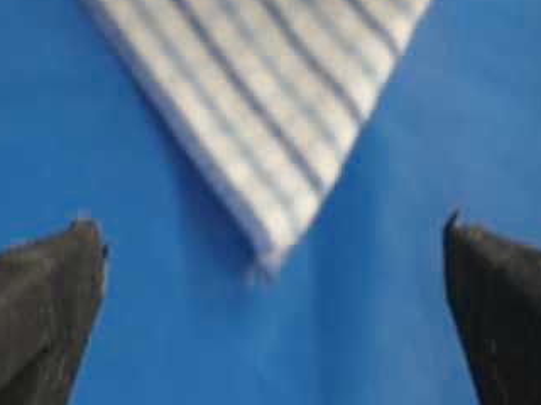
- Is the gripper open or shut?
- The gripper is open, with its two fingers apart.
- Are the camera and the spot at pixel (428,255) separated by more than 20 centimetres?
- Yes
- dist the spot at pixel (428,255) to the towel at pixel (245,0)?
- 12.2 centimetres
- Give me the depth of the towel at pixel (245,0).
- 42.2 centimetres
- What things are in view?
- A striped cloth, a blue surface and two dark gripper fingers are in view.
- How far is the spot at pixel (347,91) from the spot at pixel (56,363)?
- 28.6 centimetres
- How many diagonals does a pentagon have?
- Five diagonals
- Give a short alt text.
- Striped cloth corner between gripper fingers
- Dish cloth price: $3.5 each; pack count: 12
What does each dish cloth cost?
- $3.5
